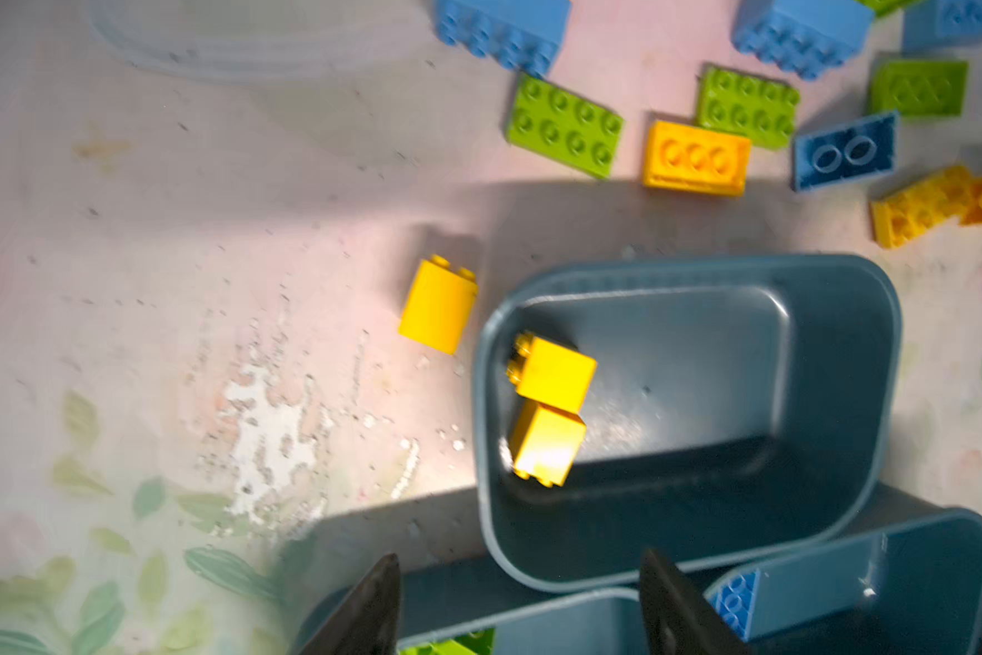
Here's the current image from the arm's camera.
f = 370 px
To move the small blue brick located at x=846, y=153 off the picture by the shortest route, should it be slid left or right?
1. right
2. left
1. right
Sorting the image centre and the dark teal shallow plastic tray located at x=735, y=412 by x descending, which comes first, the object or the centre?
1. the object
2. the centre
1. the object
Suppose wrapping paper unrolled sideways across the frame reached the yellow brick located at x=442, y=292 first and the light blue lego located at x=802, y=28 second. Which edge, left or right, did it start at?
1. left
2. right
1. left
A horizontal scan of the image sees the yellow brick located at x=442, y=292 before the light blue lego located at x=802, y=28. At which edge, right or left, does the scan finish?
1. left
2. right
2. right
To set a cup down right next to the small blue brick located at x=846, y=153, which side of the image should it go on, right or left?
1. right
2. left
1. right
